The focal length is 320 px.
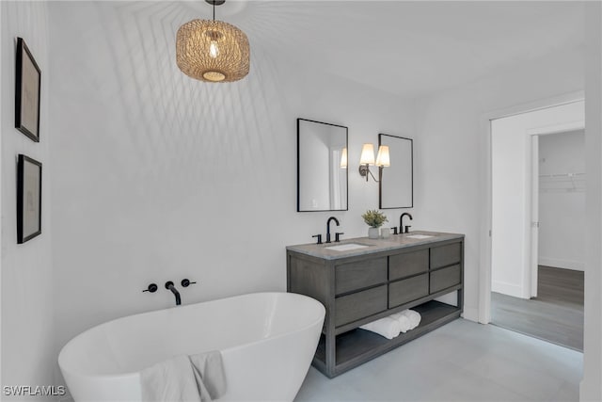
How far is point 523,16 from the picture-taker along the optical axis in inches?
89.1

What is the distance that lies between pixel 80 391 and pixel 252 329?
3.80 ft

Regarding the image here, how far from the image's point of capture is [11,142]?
1213 millimetres

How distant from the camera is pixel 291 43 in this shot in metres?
2.59

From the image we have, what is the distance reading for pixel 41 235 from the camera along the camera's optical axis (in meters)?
1.67

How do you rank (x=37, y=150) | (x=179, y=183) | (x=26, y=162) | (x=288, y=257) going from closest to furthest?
(x=26, y=162)
(x=37, y=150)
(x=179, y=183)
(x=288, y=257)

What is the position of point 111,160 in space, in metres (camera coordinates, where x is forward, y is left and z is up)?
(2.06, 1.23, 0.26)

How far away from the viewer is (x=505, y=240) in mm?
4293

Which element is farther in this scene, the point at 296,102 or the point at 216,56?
the point at 296,102

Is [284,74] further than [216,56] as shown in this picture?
Yes

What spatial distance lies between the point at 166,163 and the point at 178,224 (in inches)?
17.6

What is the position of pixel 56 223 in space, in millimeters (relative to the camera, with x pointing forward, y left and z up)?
(1904, 1467, -136)

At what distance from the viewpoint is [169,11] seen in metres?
2.15

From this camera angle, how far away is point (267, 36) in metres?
2.48

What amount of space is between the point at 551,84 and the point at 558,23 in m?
0.69

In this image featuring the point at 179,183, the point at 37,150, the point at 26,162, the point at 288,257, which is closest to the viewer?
the point at 26,162

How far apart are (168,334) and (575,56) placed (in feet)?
12.8

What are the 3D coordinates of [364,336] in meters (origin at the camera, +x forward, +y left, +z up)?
(2.85, -0.57, -1.22)

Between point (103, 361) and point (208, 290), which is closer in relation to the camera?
point (103, 361)

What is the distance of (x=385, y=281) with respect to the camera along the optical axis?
9.00ft

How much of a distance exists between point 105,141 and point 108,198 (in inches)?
14.4

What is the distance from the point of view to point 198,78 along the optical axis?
174 cm

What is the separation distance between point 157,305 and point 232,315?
0.53 meters
